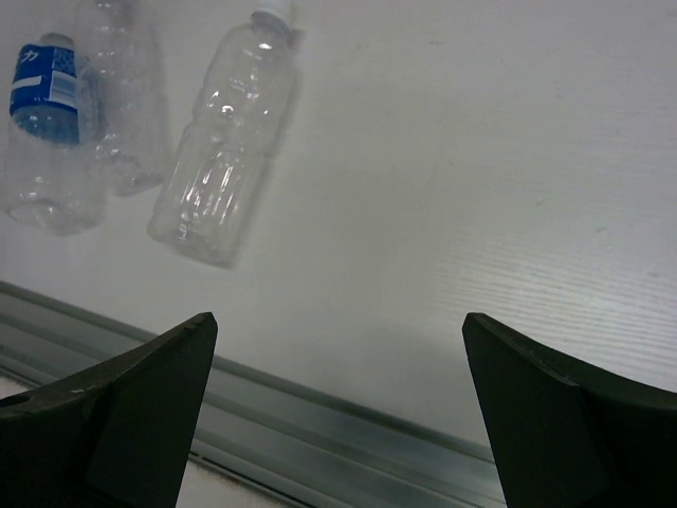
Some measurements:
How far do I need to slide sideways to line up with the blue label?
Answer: 10.2 in to the left
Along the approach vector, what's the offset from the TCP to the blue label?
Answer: 11.0 in
